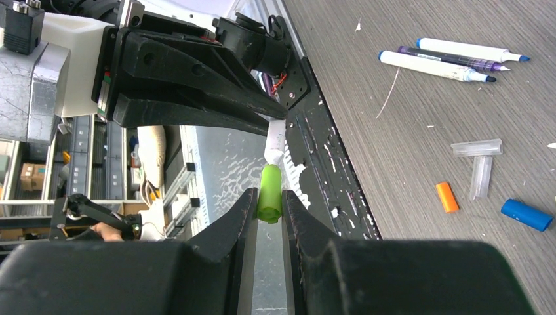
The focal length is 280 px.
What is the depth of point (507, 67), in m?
0.266
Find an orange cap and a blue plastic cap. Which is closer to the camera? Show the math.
Orange cap: at (442, 187), depth ≈ 29.5 cm
Blue plastic cap: at (522, 212), depth ≈ 23.9 cm
Depths: 23.9 < 29.5
Answer: blue plastic cap
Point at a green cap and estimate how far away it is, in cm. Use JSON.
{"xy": [269, 206], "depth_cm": 13.2}
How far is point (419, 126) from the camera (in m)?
0.328
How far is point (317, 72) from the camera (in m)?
0.474
